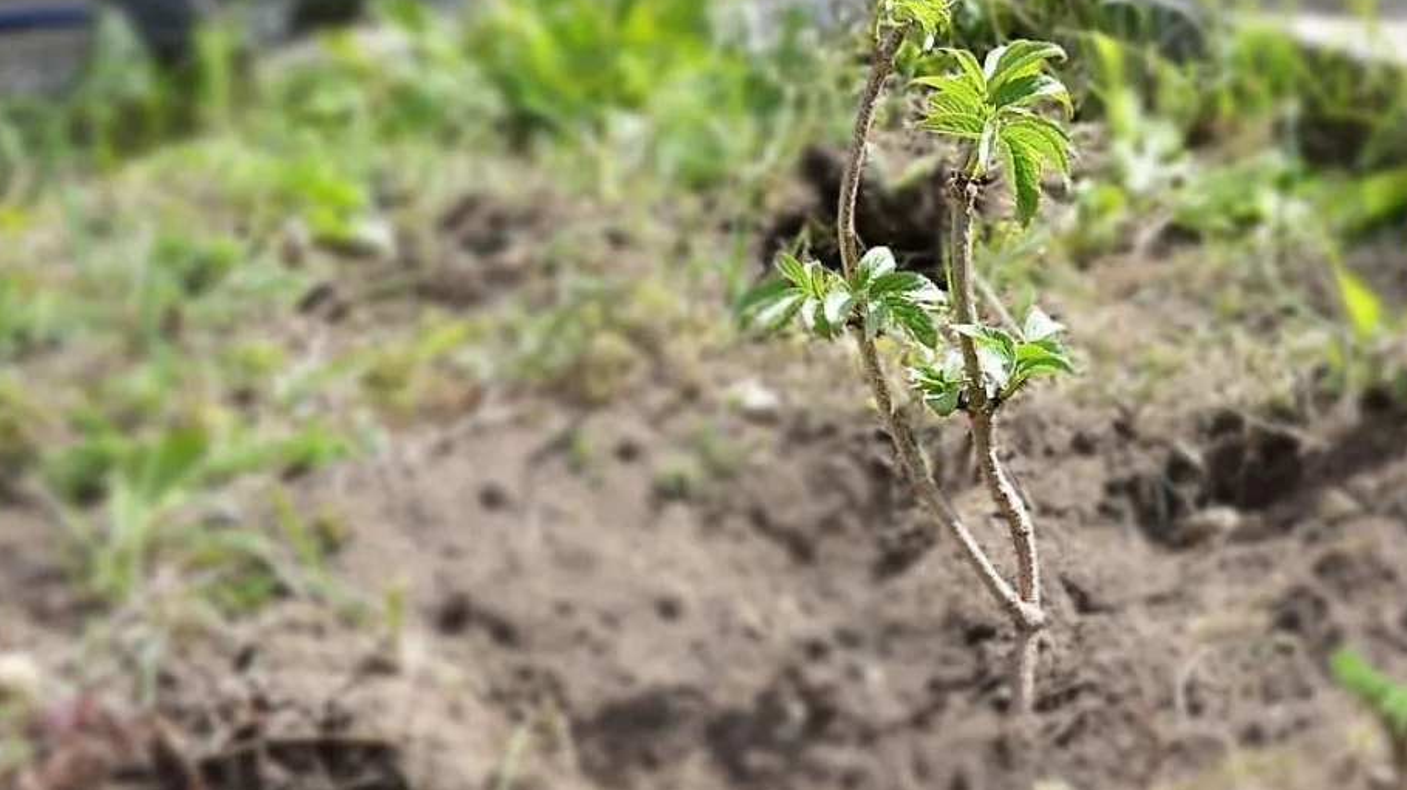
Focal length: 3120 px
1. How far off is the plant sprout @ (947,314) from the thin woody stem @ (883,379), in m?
I get 0.04 m.
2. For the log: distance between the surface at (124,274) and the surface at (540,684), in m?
It's about 0.65 m.
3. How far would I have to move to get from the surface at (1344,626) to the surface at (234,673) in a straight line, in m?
Roughly 0.64 m in a straight line.
